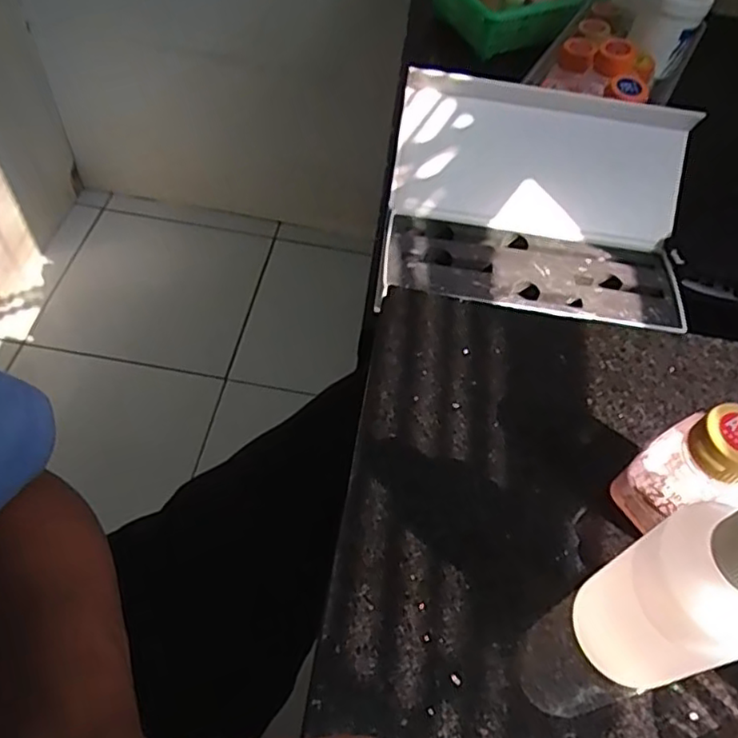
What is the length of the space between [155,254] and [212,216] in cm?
16.1

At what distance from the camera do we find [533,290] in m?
0.443

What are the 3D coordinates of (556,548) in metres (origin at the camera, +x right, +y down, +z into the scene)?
(0.086, 0.082, 0.289)

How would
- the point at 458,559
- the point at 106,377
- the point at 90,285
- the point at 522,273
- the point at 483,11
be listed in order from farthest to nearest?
the point at 90,285, the point at 106,377, the point at 483,11, the point at 522,273, the point at 458,559

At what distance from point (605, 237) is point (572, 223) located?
27 millimetres

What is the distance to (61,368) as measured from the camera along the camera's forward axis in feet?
4.160

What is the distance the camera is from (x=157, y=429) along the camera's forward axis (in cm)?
130.8

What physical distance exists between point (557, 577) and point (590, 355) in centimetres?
12.9

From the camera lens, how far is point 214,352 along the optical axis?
1.605 metres

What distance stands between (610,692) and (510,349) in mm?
173

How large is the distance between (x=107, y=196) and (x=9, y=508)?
1.380 meters

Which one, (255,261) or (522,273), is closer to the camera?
(522,273)

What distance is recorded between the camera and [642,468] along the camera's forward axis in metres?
0.285

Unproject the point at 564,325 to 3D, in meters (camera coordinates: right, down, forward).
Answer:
(0.112, -0.025, 0.362)

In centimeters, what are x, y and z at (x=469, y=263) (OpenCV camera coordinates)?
(7.2, -7.5, 45.2)

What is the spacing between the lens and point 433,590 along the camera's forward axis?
0.893ft

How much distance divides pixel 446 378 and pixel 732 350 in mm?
173

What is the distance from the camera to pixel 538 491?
306 millimetres

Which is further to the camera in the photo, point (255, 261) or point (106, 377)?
point (255, 261)

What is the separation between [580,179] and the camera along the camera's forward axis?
0.475 metres

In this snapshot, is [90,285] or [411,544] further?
[90,285]

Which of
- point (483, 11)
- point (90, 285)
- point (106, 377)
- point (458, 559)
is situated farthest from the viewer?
point (90, 285)

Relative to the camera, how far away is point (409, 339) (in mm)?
346
